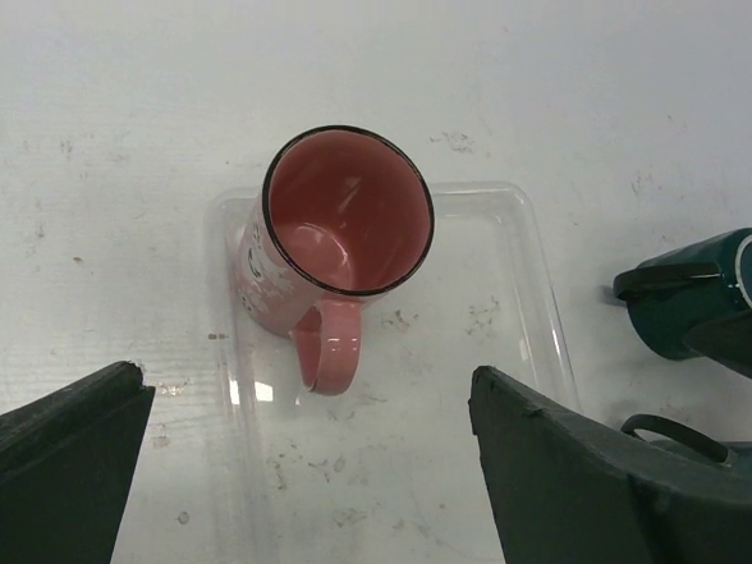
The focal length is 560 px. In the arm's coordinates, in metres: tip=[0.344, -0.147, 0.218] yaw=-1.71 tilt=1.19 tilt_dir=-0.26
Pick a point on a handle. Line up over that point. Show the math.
Handle: pixel (325, 335)
Going straight down, the gripper lands at: (219, 431)
Error right in the picture ≈ 0.034 m
Error up in the picture ≈ 0.037 m
Picture right, in the arm's axes = (cos(yaw), sin(yaw)) = (cos(-1.71), sin(-1.71)) = (-0.139, -0.990)
Picture up, in the arm's axes = (-sin(yaw), cos(yaw)) = (0.990, -0.139)
Move = error right × picture right + error up × picture up = 0.034 × (-0.139, -0.990) + 0.037 × (0.990, -0.139) = (0.032, -0.039) m
New position = tip + move = (0.344, -0.147) + (0.032, -0.039) = (0.376, -0.186) m
Distance to move = √(0.032² + (-0.039)²) = 0.050 m
Lined up before moving (within 0.02 m)? 0.050 ≥ 0.02, so no
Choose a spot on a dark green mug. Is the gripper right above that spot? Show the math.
Dark green mug: pixel (736, 271)
Going straight down, the gripper lands at: (219, 431)
Error right in the picture ≈ 0.331 m
Error up in the picture ≈ 0.111 m
Picture right, in the arm's axes = (cos(yaw), sin(yaw)) = (cos(-1.71), sin(-1.71)) = (-0.139, -0.990)
Picture up, in the arm's axes = (-sin(yaw), cos(yaw)) = (0.990, -0.139)
Move = error right × picture right + error up × picture up = 0.331 × (-0.139, -0.990) + 0.111 × (0.990, -0.139) = (0.064, -0.343) m
New position = tip + move = (0.344, -0.147) + (0.064, -0.343) = (0.408, -0.490) m
Distance to move = √(0.064² + (-0.343)²) = 0.349 m
Lined up (within 0.02 m)? 0.349 ≥ 0.02, so no
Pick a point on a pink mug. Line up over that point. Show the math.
Pink mug: pixel (336, 239)
Going straight down, the gripper lands at: (219, 431)
Error right in the picture ≈ 0.068 m
Error up in the picture ≈ 0.129 m
Picture right, in the arm's axes = (cos(yaw), sin(yaw)) = (cos(-1.71), sin(-1.71)) = (-0.139, -0.990)
Picture up, in the arm's axes = (-sin(yaw), cos(yaw)) = (0.990, -0.139)
Move = error right × picture right + error up × picture up = 0.068 × (-0.139, -0.990) + 0.129 × (0.990, -0.139) = (0.118, -0.085) m
New position = tip + move = (0.344, -0.147) + (0.118, -0.085) = (0.462, -0.232) m
Distance to move = √(0.118² + (-0.085)²) = 0.145 m
Lined up before moving (within 0.02 m)? 0.145 ≥ 0.02, so no
